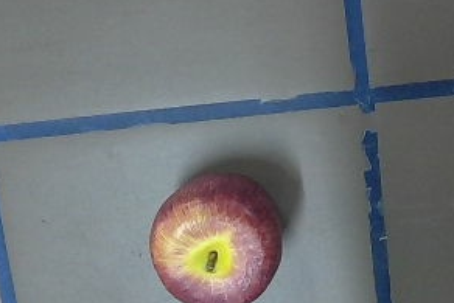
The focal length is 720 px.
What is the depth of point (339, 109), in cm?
44.1
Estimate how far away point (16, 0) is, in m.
0.43
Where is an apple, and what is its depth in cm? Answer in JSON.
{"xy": [216, 229], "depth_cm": 39.0}
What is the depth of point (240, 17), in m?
0.43
